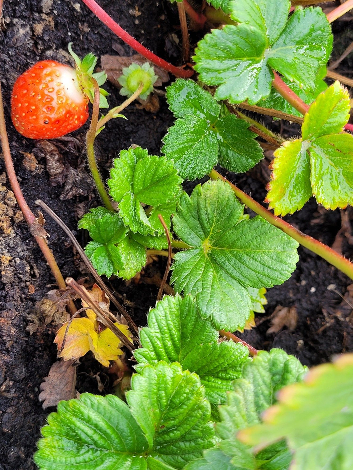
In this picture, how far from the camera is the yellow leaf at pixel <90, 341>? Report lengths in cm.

About 18.0 cm

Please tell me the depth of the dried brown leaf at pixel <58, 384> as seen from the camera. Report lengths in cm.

About 18.0 cm

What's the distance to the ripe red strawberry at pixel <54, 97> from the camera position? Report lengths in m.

About 0.170 m

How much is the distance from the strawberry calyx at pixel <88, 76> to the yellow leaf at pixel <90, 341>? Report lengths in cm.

About 9.9 cm

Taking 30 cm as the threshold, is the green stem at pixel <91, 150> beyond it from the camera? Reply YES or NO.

NO

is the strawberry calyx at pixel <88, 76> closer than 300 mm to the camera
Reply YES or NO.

YES

